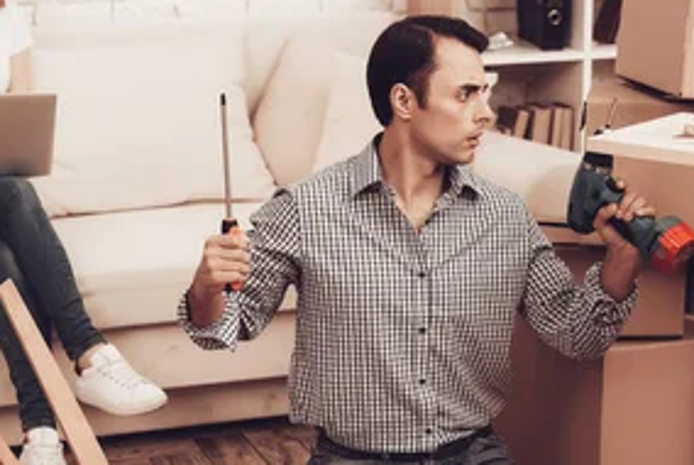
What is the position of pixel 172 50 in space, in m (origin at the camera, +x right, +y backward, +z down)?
(-0.38, -3.89, -0.40)

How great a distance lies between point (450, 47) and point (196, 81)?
1296 millimetres

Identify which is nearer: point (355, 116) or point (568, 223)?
point (568, 223)

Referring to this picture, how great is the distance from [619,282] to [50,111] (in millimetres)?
1202

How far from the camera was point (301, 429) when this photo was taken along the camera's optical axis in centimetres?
363

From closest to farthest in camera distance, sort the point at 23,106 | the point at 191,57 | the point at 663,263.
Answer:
the point at 663,263 < the point at 23,106 < the point at 191,57

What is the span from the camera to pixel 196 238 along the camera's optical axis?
3552mm

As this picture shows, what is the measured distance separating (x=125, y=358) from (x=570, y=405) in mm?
956

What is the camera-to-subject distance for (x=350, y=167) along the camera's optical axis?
2.72 metres

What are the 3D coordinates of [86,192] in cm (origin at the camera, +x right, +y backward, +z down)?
(-55, -374, -8)

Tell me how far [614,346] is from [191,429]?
1.11 meters

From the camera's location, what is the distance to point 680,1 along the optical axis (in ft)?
8.84

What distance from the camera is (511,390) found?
124 inches

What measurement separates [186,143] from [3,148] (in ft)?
1.77

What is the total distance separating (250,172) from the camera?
3.84 meters

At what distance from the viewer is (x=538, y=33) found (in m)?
4.31

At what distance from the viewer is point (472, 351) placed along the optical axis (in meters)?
2.72

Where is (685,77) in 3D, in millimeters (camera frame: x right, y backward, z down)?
(527, -2701, -243)

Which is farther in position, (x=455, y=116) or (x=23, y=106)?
(x=23, y=106)

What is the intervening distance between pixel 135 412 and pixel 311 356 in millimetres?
699

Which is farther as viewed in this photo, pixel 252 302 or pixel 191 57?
pixel 191 57

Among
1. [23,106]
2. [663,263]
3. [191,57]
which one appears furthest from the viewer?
[191,57]

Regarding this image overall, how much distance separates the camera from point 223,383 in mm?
3574
